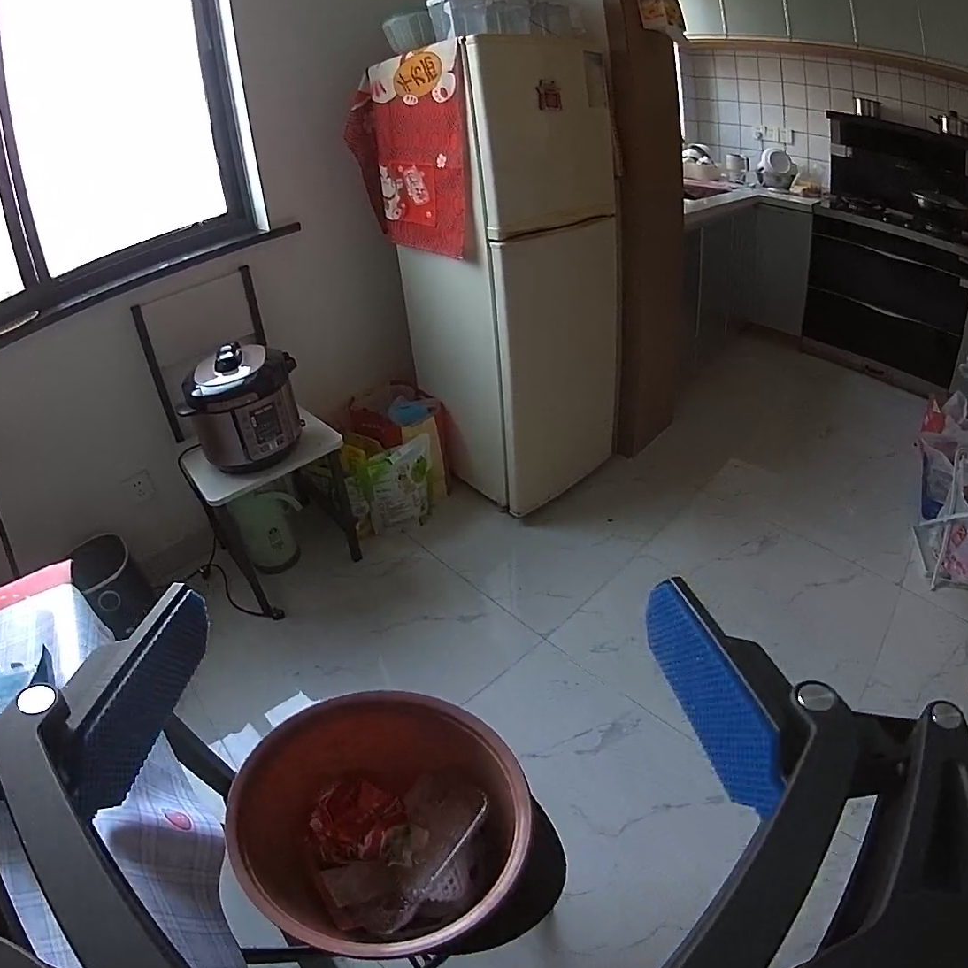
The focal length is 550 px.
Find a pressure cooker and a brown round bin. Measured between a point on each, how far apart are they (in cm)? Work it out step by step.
Pressure cooker: pixel (242, 409), depth ~ 121.1 cm
Brown round bin: pixel (384, 736), depth ~ 47.6 cm
Gap in the image plane ~ 51.5 cm
Depth gap = 121.1 - 47.6 = 73.5 cm
Straight-line distance = sqrt(gap in the image plane**2 + depth gap**2) = sqrt(51.5**2 + 73.5**2) = 89.7 cm
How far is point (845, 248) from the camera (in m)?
1.955
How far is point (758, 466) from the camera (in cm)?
169.9
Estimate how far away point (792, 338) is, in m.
2.433
